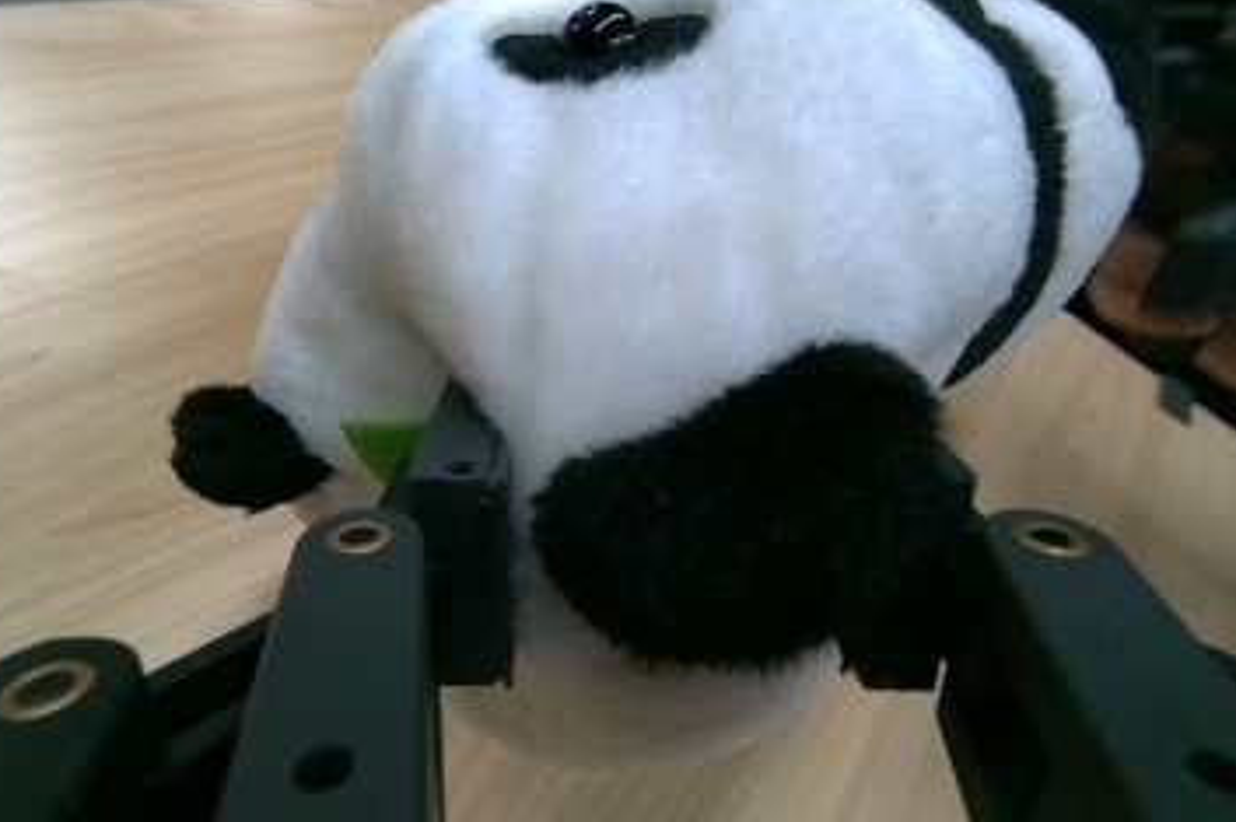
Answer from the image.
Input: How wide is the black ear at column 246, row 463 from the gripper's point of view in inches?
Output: 0.9
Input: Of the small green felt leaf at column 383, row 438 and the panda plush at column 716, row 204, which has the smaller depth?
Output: panda plush
